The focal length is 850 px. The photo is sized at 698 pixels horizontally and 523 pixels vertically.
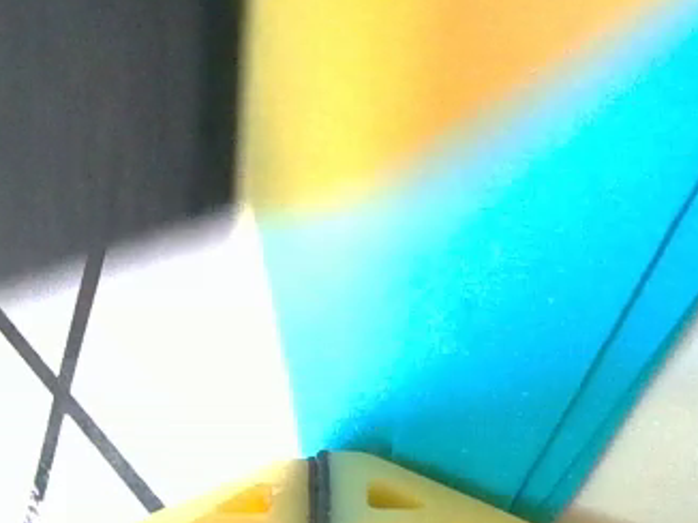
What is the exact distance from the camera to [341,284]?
9.0 centimetres

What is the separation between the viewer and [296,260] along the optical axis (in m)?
0.094

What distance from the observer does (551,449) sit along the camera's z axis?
7.8 cm

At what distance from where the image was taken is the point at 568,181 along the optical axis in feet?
0.237

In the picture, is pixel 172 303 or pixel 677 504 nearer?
pixel 677 504

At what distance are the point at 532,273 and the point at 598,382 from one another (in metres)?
0.011

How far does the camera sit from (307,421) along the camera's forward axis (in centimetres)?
9.6

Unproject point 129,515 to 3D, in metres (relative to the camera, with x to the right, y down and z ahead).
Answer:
(-0.033, 0.038, 0.128)

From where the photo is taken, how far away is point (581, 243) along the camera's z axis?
0.073 meters

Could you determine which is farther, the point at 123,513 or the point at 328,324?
the point at 123,513

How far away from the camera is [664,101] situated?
0.066 metres

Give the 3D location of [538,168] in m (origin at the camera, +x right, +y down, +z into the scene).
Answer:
(0.016, -0.008, 0.074)

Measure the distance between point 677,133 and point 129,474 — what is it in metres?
0.093

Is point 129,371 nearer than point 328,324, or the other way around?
point 328,324

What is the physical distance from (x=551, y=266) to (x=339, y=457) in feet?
0.104

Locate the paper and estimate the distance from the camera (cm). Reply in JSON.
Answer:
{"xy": [564, 273], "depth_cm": 7.4}

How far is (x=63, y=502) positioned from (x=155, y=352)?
40 mm

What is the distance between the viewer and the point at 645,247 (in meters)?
0.069
